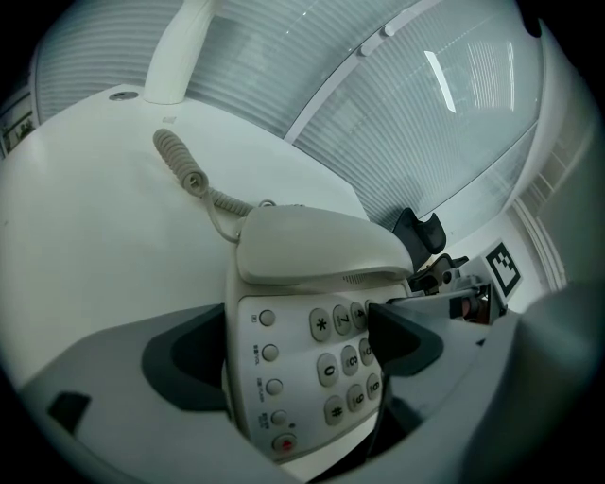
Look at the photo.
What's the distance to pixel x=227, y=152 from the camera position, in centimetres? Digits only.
19.7
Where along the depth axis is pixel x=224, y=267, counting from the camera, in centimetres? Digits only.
12.3
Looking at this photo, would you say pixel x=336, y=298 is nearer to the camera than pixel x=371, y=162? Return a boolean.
true
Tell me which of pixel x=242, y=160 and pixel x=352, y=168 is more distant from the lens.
pixel x=352, y=168
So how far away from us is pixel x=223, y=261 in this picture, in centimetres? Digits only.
12.5
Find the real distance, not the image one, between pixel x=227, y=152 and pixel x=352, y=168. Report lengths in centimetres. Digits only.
46.0
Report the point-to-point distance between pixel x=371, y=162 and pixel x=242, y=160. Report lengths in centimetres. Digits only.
48.6
